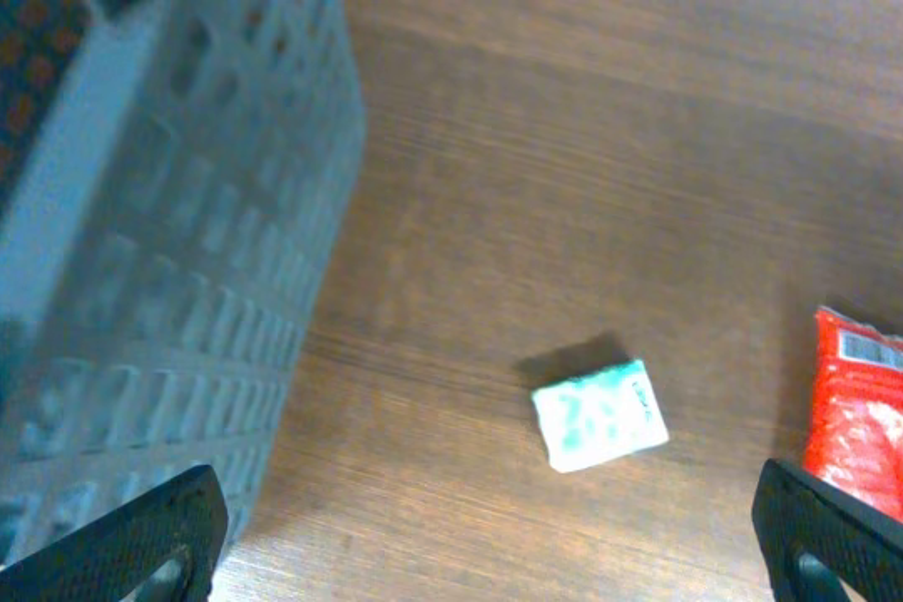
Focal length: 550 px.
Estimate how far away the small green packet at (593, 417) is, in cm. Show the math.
Actual size ≈ 7.5 cm
Opposite edges: (543, 434), (654, 399)
Size in pixels = √((654 - 543)² + (434 - 399)²) = 116 px
Depth = focal length × actual size / size in pixels = 550 × 7.5 / 116 = 35.6 cm
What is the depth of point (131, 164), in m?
0.13
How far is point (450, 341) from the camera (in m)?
0.38
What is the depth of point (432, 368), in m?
0.38
